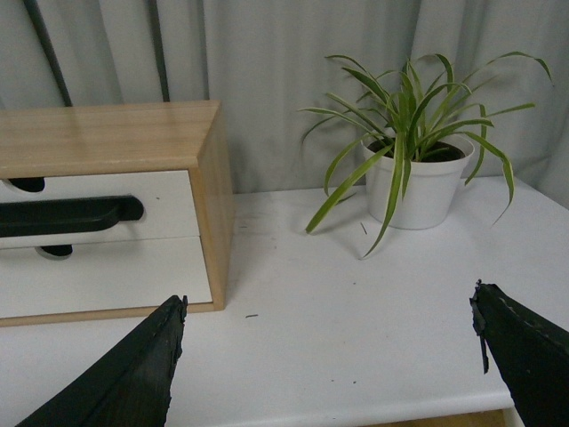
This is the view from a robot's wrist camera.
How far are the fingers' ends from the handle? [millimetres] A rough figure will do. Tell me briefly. Looks like 336 millimeters.
